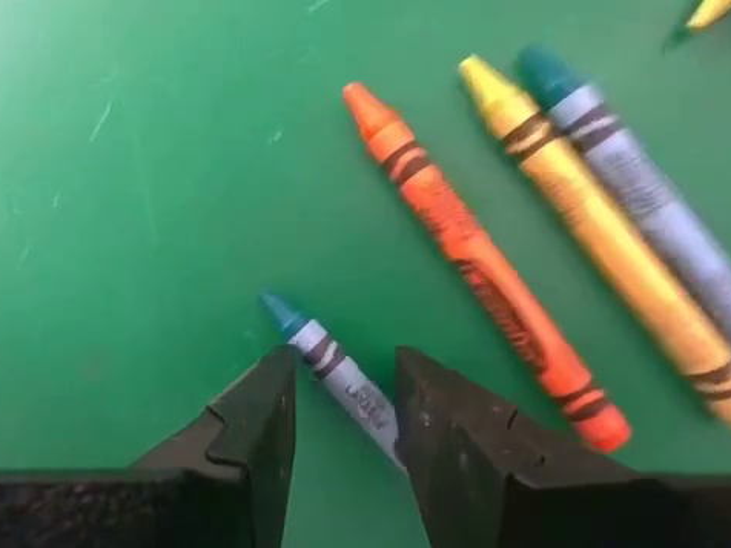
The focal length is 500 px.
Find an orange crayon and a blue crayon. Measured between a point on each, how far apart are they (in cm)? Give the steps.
Orange crayon: pixel (479, 277), depth ≈ 10.2 cm
Blue crayon: pixel (334, 369), depth ≈ 11.2 cm
Offset in the image plane ≈ 3.6 cm
Depth offset = 11.2 - 10.2 = 1.0 cm
Straight-line distance = √(offset in the image plane² + depth offset²) = √(3.6² + 1.0²) = 3.7 cm
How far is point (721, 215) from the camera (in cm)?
10.3
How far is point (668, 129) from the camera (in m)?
0.103
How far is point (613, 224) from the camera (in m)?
0.098
